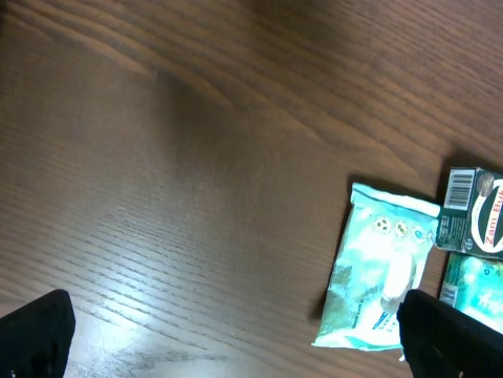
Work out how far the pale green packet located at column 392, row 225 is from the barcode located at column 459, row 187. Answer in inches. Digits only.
2.6
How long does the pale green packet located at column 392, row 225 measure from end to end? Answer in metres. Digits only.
0.117
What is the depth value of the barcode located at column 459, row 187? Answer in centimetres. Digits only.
25.9
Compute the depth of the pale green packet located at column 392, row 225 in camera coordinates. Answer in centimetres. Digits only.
24.4
